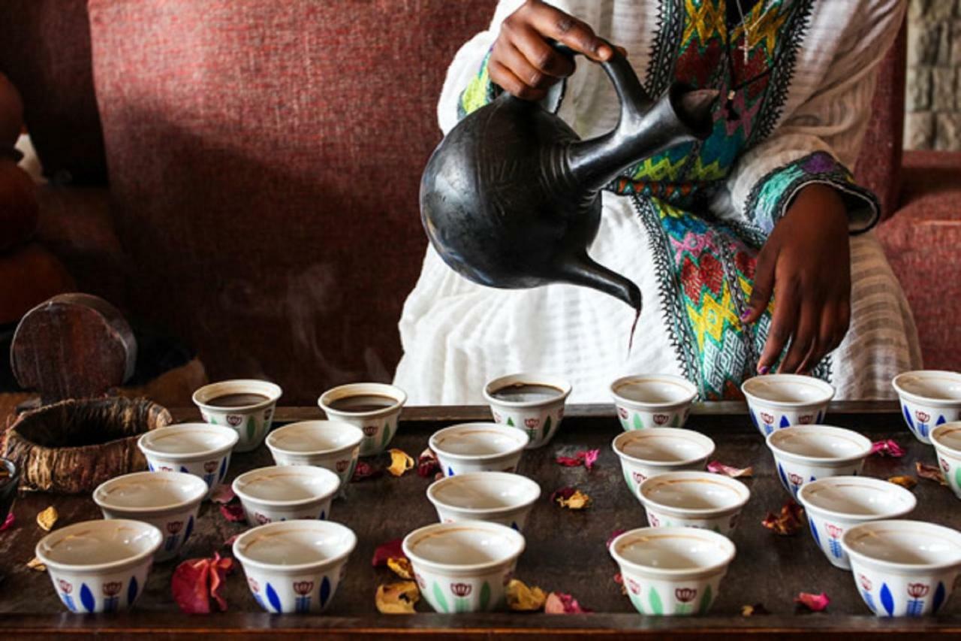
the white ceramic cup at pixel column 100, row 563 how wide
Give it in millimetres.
Roughly 69 millimetres
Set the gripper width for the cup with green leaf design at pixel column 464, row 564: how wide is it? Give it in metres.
Roughly 0.062 metres
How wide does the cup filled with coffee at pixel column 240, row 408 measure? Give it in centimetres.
Roughly 6.1 centimetres
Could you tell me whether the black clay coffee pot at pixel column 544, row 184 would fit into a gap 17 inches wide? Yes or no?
Yes
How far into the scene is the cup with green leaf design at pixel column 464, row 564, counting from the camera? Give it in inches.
Roughly 44.4 inches
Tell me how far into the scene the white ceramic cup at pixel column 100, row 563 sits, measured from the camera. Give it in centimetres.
Roughly 113.8 centimetres
